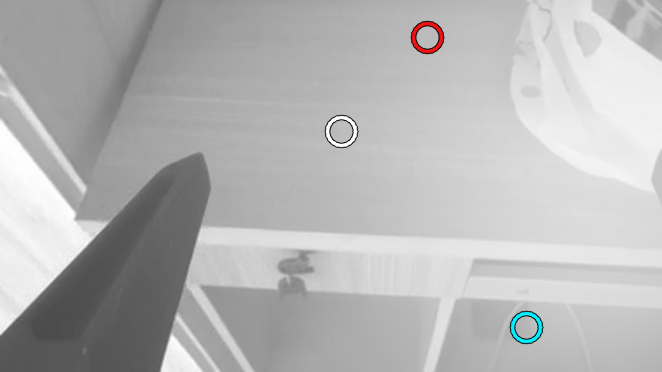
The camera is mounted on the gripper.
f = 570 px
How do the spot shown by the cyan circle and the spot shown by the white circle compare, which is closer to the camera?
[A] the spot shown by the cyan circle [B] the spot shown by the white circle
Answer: [B] the spot shown by the white circle
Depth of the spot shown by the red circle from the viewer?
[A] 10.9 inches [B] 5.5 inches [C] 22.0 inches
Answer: [C] 22.0 inches
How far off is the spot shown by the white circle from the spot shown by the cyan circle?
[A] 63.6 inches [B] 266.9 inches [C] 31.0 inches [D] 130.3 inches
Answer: [C] 31.0 inches
